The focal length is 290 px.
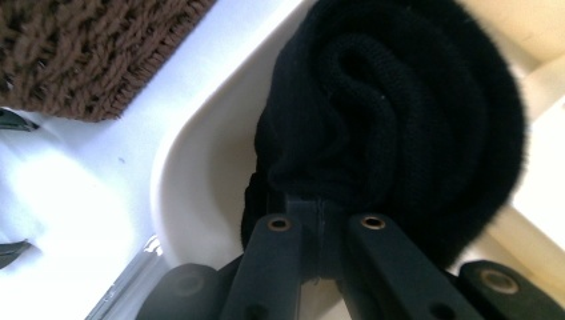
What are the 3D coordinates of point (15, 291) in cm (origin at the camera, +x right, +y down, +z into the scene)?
(-15.4, 7.6, 16.7)

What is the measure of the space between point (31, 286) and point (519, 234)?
0.246m

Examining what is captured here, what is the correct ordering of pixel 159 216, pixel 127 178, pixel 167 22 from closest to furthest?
pixel 159 216 → pixel 167 22 → pixel 127 178

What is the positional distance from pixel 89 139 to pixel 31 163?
0.043m

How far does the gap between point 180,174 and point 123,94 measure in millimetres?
101

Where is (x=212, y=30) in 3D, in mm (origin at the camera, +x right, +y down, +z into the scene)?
(-35, -66, 146)

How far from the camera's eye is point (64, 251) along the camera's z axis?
16.1cm

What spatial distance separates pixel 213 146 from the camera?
0.078 m

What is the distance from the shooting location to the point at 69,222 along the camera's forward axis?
0.529 ft

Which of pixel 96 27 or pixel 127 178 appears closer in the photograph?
pixel 96 27

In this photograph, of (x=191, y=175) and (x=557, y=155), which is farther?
(x=557, y=155)

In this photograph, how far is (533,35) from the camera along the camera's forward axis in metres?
0.110

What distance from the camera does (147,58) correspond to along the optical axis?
0.141 metres

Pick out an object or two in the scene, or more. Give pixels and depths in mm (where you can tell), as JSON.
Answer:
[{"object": "brown wicker basket", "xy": [67, 54], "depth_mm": 110}, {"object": "cream divided box", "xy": [193, 167], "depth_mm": 75}, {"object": "rolled black sock", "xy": [400, 114]}]

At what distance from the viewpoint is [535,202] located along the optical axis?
0.378 ft

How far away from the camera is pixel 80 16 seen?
10.5 centimetres

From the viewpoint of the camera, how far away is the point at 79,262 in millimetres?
159

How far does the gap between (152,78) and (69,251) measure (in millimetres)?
107
